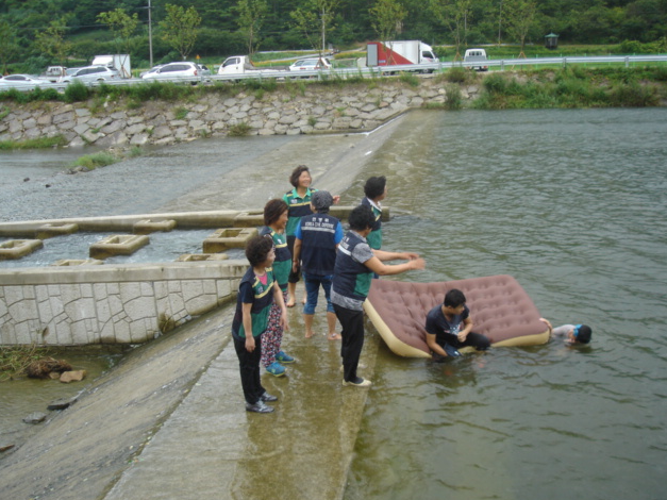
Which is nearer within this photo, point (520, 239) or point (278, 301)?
point (278, 301)

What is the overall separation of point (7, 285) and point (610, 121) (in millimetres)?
21493

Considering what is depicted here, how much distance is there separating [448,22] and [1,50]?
37785 millimetres

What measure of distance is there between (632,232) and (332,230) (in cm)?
673

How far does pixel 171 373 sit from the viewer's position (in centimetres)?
697

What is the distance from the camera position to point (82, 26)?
78.0 meters

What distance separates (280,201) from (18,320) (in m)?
5.54

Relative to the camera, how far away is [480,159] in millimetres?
18031

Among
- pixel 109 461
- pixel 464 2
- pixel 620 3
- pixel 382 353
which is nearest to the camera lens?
pixel 109 461

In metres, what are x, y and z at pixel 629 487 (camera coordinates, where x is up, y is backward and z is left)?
(-1.70, -4.71, -2.11)

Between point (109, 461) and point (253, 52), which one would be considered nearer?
point (109, 461)

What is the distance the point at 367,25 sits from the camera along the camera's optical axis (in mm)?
68840

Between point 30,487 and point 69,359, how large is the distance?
4139mm

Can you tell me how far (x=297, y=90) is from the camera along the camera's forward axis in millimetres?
32486

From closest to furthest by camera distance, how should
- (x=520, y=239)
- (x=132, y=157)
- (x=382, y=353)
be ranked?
1. (x=382, y=353)
2. (x=520, y=239)
3. (x=132, y=157)

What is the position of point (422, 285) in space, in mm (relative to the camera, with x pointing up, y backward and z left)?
(-421, -7787, -1057)

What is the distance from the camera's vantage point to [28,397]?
8398mm

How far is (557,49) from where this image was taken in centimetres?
5211

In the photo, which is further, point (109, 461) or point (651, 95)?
point (651, 95)

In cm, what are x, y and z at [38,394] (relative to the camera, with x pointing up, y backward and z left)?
(-185, -845, 378)

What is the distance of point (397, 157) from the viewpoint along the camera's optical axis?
18.4 metres

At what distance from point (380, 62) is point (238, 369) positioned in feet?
121

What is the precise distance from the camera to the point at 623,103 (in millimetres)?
29250
